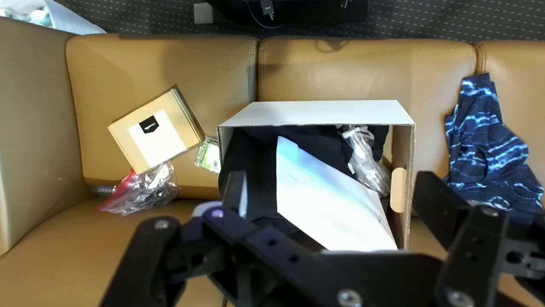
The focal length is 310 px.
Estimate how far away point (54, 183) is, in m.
0.91
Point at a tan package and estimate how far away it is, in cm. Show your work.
Position in the image: (155, 131)
Edge pixels: (122, 153), (190, 113)
Size in pixels = sqrt((190 - 122)^2 + (153 - 113)^2) = 79 px
Actual size: about 24.0 cm
Distance from the camera = focal length * actual size / size in pixels = 310 * 24.0 / 79 = 94.2 cm
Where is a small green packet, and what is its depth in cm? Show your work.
Position in the image: (208, 154)
Edge pixels: (206, 169), (215, 138)
Size in pixels = sqrt((215 - 206)^2 + (169 - 138)^2) = 32 px
Actual size: about 9.6 cm
Distance from the camera = focal length * actual size / size in pixels = 310 * 9.6 / 32 = 93.0 cm
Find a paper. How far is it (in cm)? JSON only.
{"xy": [324, 200], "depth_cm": 60.1}
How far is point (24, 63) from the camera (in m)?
0.80
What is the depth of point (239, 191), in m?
0.14
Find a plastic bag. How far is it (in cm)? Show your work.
Position in the image: (144, 192)
Edge pixels: (109, 197), (175, 179)
Size in pixels = sqrt((175 - 109)^2 + (197 - 179)^2) = 68 px
Actual size: about 20.0 cm
Distance from the camera = focal length * actual size / size in pixels = 310 * 20.0 / 68 = 91.2 cm
